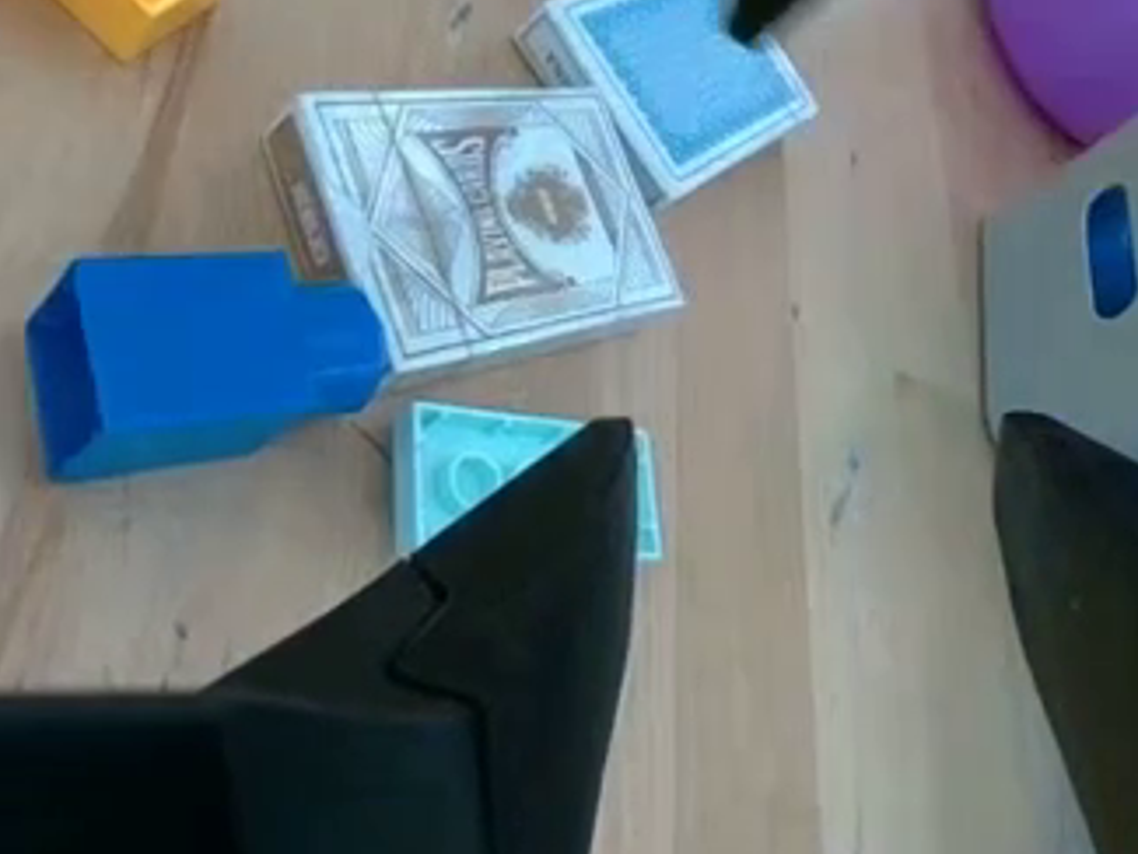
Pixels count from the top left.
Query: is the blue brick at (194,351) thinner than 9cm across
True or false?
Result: true
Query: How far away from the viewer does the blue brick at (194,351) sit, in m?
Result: 0.194
